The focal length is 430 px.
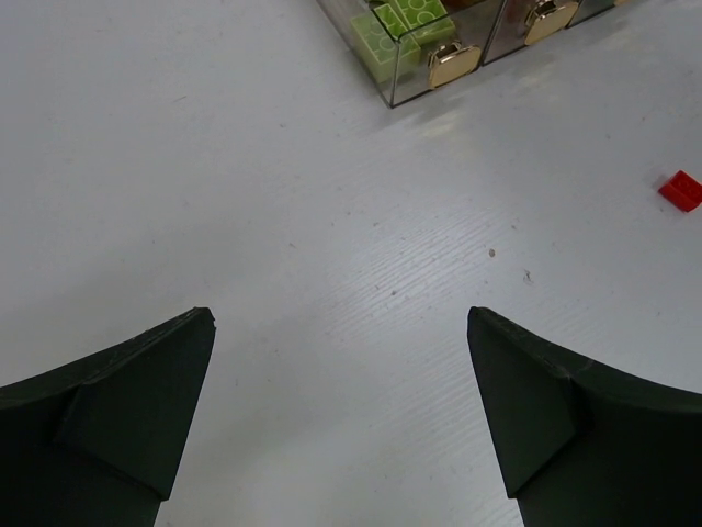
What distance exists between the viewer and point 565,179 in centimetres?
29.8

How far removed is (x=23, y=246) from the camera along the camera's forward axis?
0.284 metres

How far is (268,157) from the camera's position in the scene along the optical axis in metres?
0.304

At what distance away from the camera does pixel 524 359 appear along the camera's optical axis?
0.100 meters

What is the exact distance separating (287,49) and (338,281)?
0.632 ft

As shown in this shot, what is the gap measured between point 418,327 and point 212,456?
0.142 metres

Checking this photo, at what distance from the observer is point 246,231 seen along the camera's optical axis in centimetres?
28.7

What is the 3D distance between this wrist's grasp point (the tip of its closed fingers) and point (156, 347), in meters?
0.060

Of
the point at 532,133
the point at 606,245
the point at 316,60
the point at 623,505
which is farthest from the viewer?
the point at 316,60

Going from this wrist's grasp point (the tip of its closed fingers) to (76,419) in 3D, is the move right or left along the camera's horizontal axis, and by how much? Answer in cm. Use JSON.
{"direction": "left", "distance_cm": 4.6}

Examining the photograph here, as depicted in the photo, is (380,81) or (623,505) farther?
(380,81)

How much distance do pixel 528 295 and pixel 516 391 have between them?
18.2 centimetres

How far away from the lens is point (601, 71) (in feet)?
1.070

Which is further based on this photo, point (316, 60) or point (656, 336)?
point (316, 60)

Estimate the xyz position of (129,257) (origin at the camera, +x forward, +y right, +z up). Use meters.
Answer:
(0.281, -0.148, 0.008)

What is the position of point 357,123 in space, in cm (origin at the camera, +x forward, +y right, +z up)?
(31.2, 0.2, 10.6)

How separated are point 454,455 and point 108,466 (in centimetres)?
20.1

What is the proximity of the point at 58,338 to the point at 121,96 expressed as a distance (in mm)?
183

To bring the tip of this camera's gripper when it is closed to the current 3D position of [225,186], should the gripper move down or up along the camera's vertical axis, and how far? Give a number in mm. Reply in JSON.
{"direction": "up", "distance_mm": 74}

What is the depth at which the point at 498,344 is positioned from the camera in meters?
0.118

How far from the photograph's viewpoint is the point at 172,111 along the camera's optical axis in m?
0.316

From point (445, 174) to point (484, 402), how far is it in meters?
0.200

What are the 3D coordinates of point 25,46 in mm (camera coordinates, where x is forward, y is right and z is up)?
(334, -258, 175)

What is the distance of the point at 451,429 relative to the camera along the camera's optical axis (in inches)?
9.79

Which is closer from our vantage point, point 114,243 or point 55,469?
point 55,469

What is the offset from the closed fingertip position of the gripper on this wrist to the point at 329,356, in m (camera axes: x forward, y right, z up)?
(0.112, -0.009, -0.036)

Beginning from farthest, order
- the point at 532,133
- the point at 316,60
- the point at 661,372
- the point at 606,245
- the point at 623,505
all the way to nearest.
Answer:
the point at 316,60, the point at 532,133, the point at 606,245, the point at 661,372, the point at 623,505
